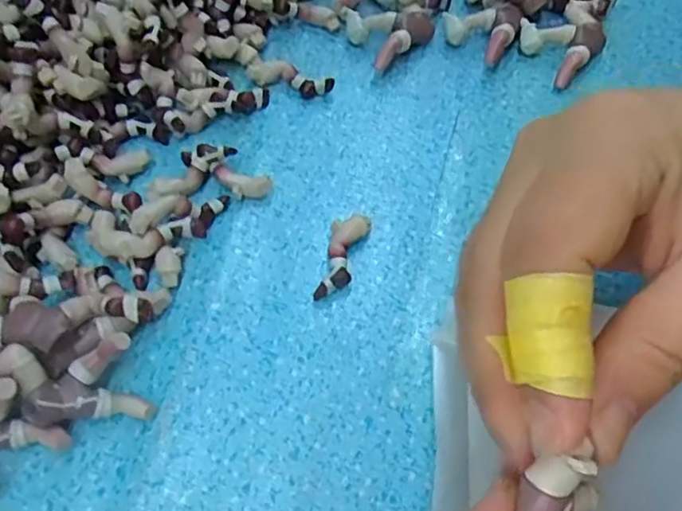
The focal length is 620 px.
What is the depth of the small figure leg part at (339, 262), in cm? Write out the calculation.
Edges: (353, 214), (332, 294)
Real size ≈ 3.0 cm
Size in pixels = √((353 - 332)² + (294 - 214)²) = 83 px
Distance = focal length × real size / size in pixels = 620 × 3.0 / 83 = 22.4 cm
